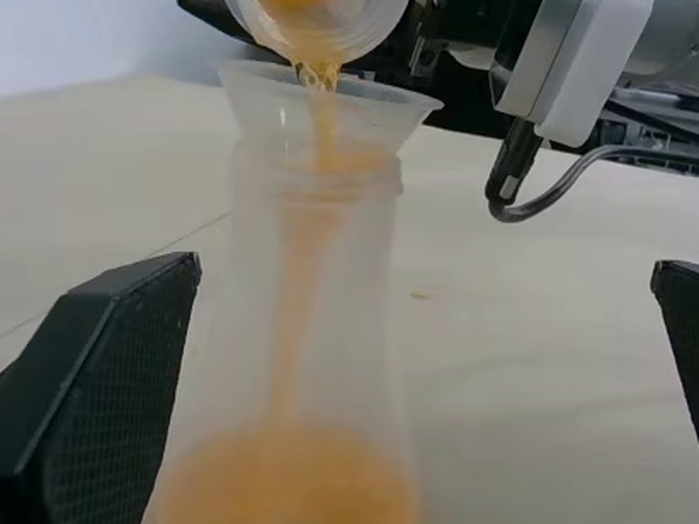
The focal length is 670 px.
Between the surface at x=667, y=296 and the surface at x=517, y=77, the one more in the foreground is the surface at x=667, y=296.
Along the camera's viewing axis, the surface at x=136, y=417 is 3 inches out.
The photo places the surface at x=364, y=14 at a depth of 7 inches.
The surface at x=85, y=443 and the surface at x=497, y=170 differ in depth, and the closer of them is the surface at x=85, y=443.
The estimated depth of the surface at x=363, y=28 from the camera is 7 inches.
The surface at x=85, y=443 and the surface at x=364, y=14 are 6 inches apart.
